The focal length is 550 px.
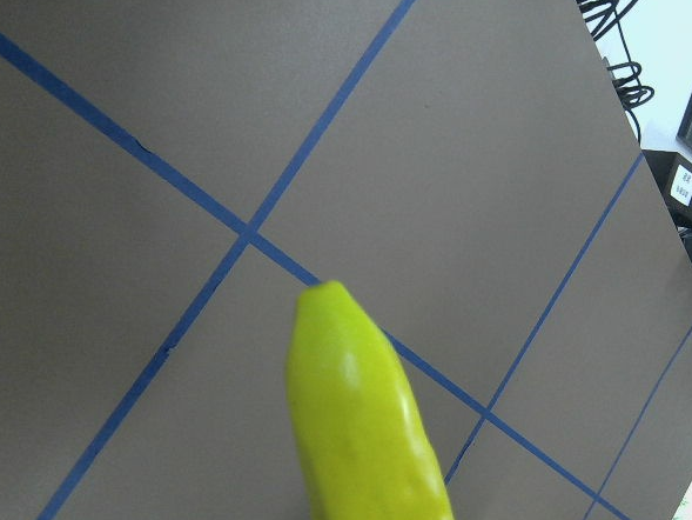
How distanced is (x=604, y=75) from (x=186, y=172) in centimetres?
49.8

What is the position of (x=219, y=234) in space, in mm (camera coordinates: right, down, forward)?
(-93, -19, 404)

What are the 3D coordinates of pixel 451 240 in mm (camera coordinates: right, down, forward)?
(106, -19, 546)

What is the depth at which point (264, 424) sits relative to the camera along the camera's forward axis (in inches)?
18.41

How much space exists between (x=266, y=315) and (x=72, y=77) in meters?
0.21

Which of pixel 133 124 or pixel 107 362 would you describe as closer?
pixel 133 124

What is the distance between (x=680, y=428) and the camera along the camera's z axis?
1.03m

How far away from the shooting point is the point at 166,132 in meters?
0.37

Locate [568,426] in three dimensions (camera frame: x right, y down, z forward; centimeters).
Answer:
(31.9, 23.9, 77.3)

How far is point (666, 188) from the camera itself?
85.5cm

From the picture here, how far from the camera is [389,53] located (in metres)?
0.45

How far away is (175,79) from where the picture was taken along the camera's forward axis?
362mm

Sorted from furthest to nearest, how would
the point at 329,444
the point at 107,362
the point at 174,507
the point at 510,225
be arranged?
the point at 510,225
the point at 174,507
the point at 107,362
the point at 329,444

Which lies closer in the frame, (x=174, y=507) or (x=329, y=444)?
(x=329, y=444)

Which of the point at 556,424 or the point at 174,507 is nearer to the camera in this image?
the point at 174,507

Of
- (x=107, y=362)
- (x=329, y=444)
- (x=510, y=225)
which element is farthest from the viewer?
(x=510, y=225)

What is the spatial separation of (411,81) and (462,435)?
0.40m

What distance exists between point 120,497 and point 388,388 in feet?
1.12

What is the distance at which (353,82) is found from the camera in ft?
1.44

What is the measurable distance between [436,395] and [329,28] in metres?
0.38

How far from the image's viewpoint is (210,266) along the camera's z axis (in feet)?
1.33

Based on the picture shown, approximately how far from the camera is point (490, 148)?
54.6cm

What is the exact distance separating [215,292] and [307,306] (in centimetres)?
25.5
